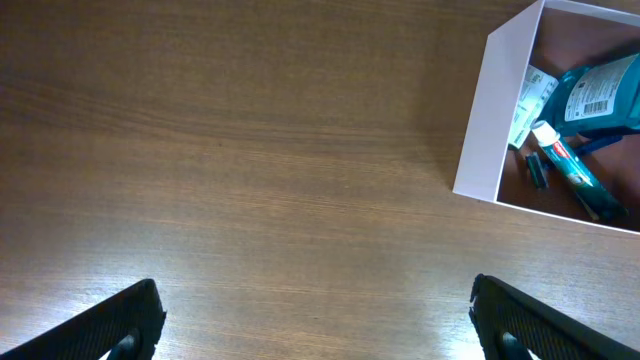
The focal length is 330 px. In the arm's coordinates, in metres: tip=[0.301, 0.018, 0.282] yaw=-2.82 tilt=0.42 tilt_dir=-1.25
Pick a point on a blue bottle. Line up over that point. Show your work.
Blue bottle: at (592, 108)
Going straight down, the gripper lands at: (319, 200)
Error right in the picture ≈ 0.262 m
Error up in the picture ≈ 0.098 m
Picture right, in the arm's axes = (cos(yaw), sin(yaw)) = (cos(-2.82), sin(-2.82)) = (-0.949, -0.316)
Picture up, in the arm's axes = (-sin(yaw), cos(yaw)) = (0.316, -0.949)
Move = error right * picture right + error up * picture up = 0.262 * (-0.949, -0.316) + 0.098 * (0.316, -0.949) = (-0.218, -0.176) m
Goal = tip + move = (0.301, 0.018) + (-0.218, -0.176) = (0.083, -0.158) m
Length of the move = sqrt((-0.218)^2 + (-0.176)^2) = 0.280 m
Lined up to begin with (within 0.02 m)? 0.280 >= 0.02, so no
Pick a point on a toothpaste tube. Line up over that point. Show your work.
Toothpaste tube: at (605, 209)
Going straight down, the gripper lands at: (319, 200)
Error right in the picture ≈ 0.325 m
Error up in the picture ≈ -0.005 m
Picture right, in the arm's axes = (cos(yaw), sin(yaw)) = (cos(-2.82), sin(-2.82)) = (-0.949, -0.316)
Picture up, in the arm's axes = (-sin(yaw), cos(yaw)) = (0.316, -0.949)
Move = error right * picture right + error up * picture up = 0.325 * (-0.949, -0.316) + (-0.005) * (0.316, -0.949) = (-0.310, -0.098) m
Goal = tip + move = (0.301, 0.018) + (-0.310, -0.098) = (-0.009, -0.080) m
Length of the move = sqrt((-0.310)^2 + (-0.098)^2) = 0.325 m
Lined up to begin with (within 0.02 m)? 0.325 >= 0.02, so no
